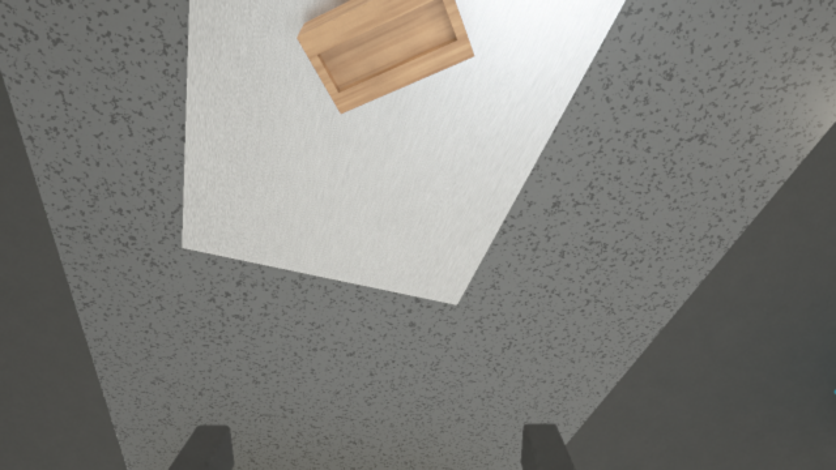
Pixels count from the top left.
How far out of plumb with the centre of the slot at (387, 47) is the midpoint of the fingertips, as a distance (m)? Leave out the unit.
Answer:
0.006
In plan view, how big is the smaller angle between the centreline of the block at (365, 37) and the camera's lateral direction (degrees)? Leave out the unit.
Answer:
23
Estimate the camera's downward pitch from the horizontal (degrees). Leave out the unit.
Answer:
51
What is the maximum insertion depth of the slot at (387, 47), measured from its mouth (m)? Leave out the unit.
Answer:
0.008
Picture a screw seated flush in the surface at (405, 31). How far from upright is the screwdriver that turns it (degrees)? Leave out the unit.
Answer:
0
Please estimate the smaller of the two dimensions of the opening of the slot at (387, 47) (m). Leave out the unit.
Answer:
0.032
